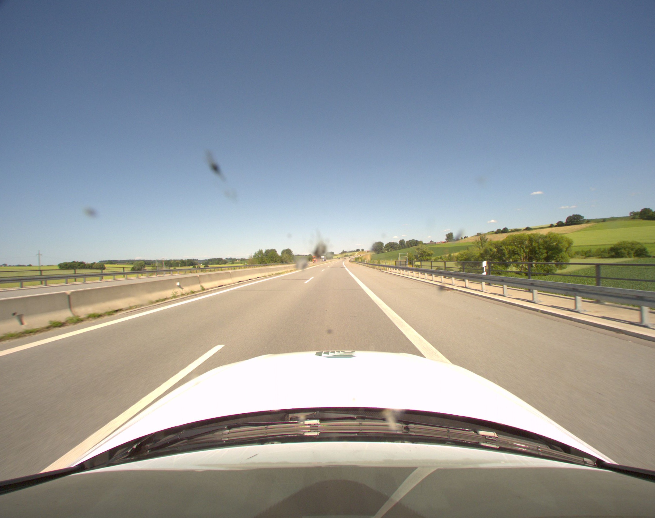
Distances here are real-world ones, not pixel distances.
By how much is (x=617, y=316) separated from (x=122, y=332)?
11060mm

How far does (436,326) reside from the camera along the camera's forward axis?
17.9 feet

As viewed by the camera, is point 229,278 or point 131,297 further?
point 229,278

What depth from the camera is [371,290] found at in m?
11.9

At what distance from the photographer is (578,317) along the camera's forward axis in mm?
5665

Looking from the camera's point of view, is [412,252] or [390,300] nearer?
[390,300]

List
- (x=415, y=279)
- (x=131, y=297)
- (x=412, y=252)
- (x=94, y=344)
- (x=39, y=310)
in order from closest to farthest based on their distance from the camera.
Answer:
(x=94, y=344) → (x=39, y=310) → (x=131, y=297) → (x=415, y=279) → (x=412, y=252)

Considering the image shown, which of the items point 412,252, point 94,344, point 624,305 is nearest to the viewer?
point 94,344

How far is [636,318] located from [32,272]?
31261 mm

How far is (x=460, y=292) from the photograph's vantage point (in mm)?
10743

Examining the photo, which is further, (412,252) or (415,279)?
(412,252)

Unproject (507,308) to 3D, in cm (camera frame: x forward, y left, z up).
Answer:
(719, -514, -148)

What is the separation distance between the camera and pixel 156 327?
5748mm

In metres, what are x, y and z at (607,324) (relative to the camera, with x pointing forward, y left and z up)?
(5.06, -5.68, -1.37)

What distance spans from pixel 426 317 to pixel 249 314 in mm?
4880

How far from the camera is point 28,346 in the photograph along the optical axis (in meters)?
4.56

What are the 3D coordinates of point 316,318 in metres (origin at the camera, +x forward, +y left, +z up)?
(6.40, 0.41, -1.57)

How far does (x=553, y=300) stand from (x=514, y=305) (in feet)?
3.95

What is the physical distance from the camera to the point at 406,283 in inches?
585

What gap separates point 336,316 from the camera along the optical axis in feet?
21.7

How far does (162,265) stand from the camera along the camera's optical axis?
31999 millimetres

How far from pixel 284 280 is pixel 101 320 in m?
12.3

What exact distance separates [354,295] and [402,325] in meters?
4.77
